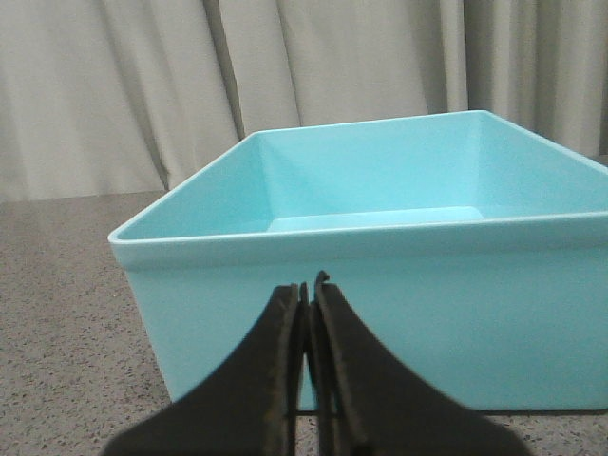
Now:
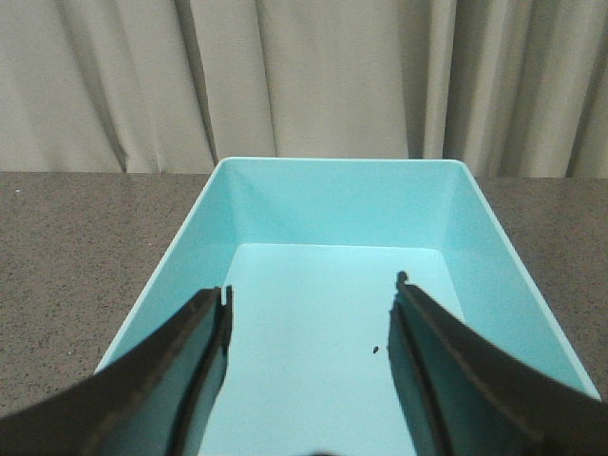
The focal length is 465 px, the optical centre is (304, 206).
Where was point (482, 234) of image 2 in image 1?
[510, 150]
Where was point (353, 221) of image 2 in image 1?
[384, 185]
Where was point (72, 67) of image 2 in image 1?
[120, 92]
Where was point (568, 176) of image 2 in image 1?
[603, 158]
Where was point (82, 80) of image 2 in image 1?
[129, 103]
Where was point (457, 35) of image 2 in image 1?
[468, 29]
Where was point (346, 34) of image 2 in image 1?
[363, 35]
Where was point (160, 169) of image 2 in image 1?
hidden
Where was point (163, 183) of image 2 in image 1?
hidden
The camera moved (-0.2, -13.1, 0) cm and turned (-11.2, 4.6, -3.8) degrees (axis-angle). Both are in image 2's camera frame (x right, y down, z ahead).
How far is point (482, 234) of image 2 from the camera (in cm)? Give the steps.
In image 1: (510, 150)
Lens distortion: small
Without the rotation = (510, 150) rotated by (11.2, -4.6, 3.8) degrees = (480, 71)
Shift in y = 71 - 234 = -163 px
Pixels from centre = 71 - 206 = -135 px
Depth = (focal length · move down - pixels from centre · move ahead) / shift = (465 · (-13.1) - (-135) · 0) / (-163) = (-6091.5 - 0) / (-163) = -6091.5 / (-163) = 37.4 cm
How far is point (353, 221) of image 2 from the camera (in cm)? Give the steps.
In image 1: (384, 185)
Lens distortion: small
Without the rotation = (384, 185) rotated by (11.2, -4.6, 3.8) degrees = (352, 97)
Shift in y = 97 - 221 = -124 px
Pixels from centre = 97 - 206 = -109 px
Depth = (focal length · move down - pixels from centre · move ahead) / shift = (465 · (-13.1) - (-109) · 0) / (-124) = (-6091.5 - 0) / (-124) = -6091.5 / (-124) = 49.1 cm
